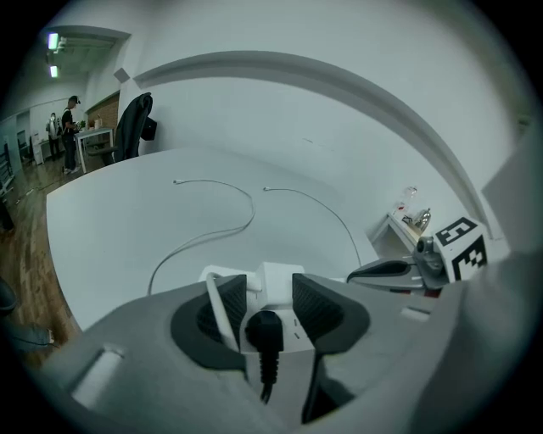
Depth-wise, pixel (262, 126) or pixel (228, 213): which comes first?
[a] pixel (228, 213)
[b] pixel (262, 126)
[a]
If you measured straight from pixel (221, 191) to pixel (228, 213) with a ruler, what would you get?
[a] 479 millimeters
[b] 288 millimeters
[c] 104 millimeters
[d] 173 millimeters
[c]
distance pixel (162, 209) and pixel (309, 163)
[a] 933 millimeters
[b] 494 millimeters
[a]
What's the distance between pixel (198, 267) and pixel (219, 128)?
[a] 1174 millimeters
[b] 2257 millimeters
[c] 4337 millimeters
[a]
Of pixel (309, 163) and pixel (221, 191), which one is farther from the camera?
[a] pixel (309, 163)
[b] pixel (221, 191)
[a]
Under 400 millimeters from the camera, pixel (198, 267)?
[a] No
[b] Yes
[b]
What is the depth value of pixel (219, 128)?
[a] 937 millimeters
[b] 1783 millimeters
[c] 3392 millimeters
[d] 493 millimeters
[a]
